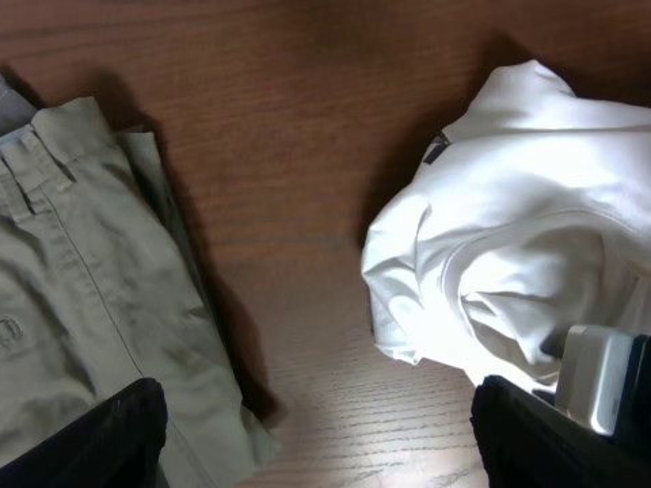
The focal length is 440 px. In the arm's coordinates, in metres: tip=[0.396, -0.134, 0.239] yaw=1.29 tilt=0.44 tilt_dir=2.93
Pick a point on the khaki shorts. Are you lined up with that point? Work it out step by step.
Khaki shorts: pixel (44, 309)
Going straight down, the gripper lands at: (329, 282)
Gap right in the image ≈ -0.174 m
Gap up in the image ≈ -0.010 m
Image right, in the arm's axes = (cos(yaw), sin(yaw)) = (cos(1.29), sin(1.29)) = (0.277, 0.961)
Image up, in the arm's axes = (-sin(yaw), cos(yaw)) = (-0.961, 0.277)
Move = gap right * image right + gap up * image up = -0.174 * (0.277, 0.961) + (-0.010) * (-0.961, 0.277) = (-0.039, -0.170) m
New position = tip + move = (0.396, -0.134) + (-0.039, -0.170) = (0.357, -0.304) m
Distance to move = sqrt((-0.039)^2 + (-0.170)^2) = 0.174 m
Lined up (within 0.02 m)? 0.174 >= 0.02, so no
